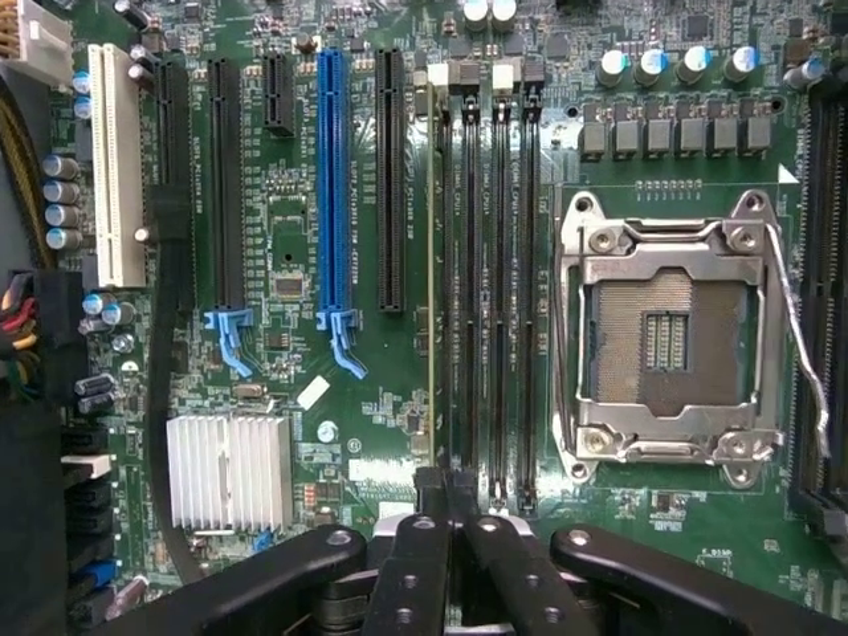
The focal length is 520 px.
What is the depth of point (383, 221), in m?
0.182
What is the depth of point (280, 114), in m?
0.181
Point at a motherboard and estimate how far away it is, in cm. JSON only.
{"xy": [508, 239], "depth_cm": 18.2}
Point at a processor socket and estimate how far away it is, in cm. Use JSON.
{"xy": [669, 325], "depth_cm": 17.8}
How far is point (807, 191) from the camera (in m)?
0.171
